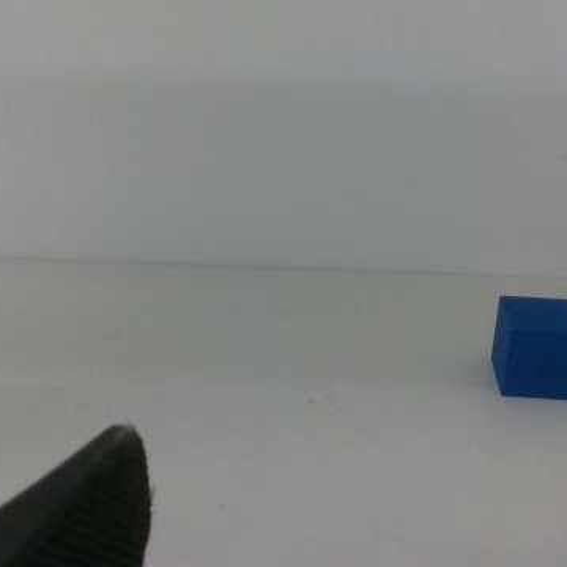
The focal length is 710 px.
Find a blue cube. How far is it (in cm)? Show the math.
Position in the image: (542, 347)
Opposite edges: (537, 397), (545, 298)
Apparent size = sqrt((545 - 537)^2 + (397 - 298)^2) = 99 px
True size ≈ 7.1 cm
Distance = focal length * true size / apparent size = 710 * 7.1 / 99 = 50.9 cm
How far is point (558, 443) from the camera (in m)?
0.439
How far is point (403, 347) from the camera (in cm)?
54.5
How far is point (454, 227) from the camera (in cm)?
67.8
